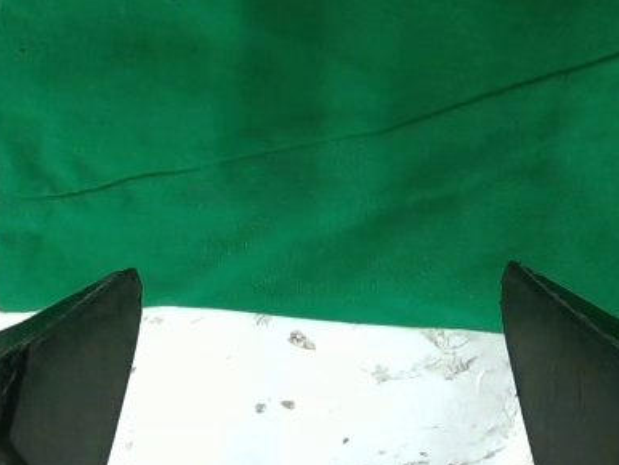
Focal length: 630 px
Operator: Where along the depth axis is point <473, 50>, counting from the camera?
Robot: 6 inches.
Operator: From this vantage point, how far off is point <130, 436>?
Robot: 11 inches.
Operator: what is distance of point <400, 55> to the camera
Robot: 7 inches.
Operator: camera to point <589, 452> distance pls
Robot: 4 inches.
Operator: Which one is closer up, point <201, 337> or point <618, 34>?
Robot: Point <618, 34>.
